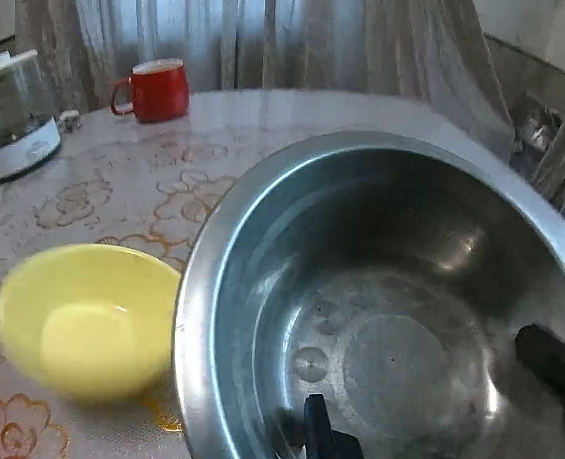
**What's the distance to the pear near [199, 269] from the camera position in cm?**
I can't answer that: there isn't a pear in the photo.

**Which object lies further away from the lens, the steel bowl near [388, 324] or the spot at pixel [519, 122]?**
The spot at pixel [519, 122], by depth.

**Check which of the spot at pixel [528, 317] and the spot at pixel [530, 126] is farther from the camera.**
That's the spot at pixel [530, 126].

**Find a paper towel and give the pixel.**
This photo doesn't show any paper towel.

